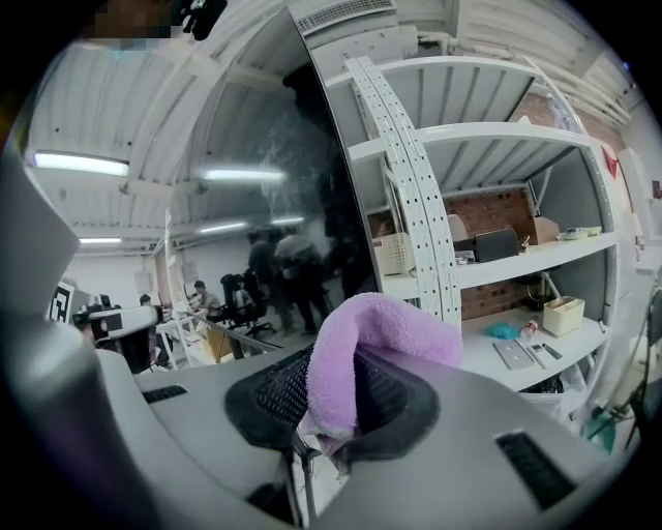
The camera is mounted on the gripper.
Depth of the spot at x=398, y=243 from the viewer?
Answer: 55.3 cm
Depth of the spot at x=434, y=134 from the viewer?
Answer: 35.1 cm
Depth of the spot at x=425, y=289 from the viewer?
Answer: 39.9 cm
